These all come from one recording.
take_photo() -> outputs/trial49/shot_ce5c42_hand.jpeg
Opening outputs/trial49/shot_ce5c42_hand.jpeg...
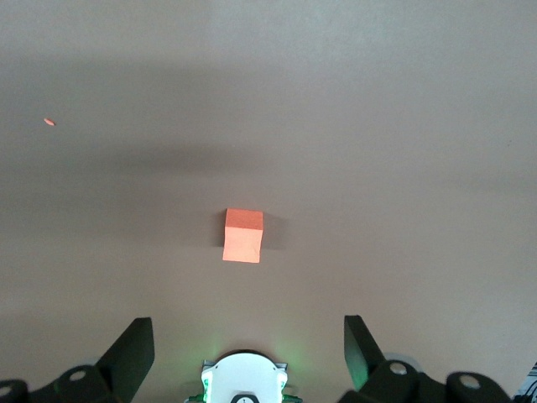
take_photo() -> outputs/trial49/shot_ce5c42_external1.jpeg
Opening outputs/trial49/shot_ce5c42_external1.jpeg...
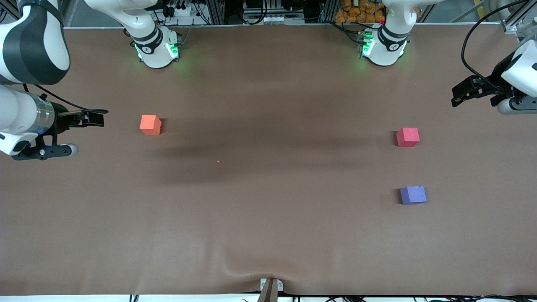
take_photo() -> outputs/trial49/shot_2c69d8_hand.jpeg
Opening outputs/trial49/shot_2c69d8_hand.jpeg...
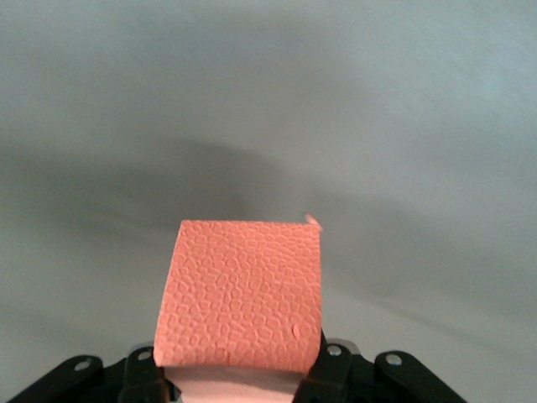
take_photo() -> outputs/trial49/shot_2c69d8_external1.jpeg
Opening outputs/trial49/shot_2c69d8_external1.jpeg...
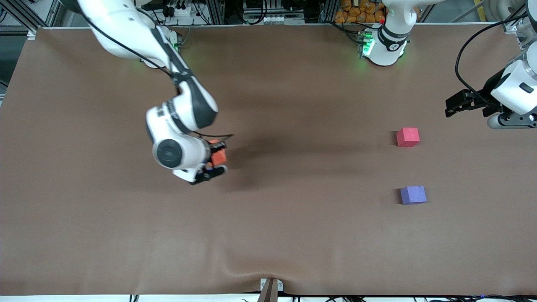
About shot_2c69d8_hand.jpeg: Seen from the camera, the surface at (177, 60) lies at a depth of 22.3 cm.
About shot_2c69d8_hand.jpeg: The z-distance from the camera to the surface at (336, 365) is 10.6 cm.
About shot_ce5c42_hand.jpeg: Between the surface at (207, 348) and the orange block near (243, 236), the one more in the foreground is the orange block near (243, 236).
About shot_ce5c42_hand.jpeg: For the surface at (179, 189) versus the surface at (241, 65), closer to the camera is the surface at (241, 65).
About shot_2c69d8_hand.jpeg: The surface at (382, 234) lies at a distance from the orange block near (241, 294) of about 16.6 cm.
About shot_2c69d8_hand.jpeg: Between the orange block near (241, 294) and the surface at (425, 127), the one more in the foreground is the orange block near (241, 294).
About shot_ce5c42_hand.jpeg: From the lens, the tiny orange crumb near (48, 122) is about 47.0 cm away.
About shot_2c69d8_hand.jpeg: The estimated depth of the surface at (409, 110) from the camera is 20.9 cm.
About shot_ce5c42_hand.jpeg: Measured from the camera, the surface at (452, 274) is 62.2 cm away.
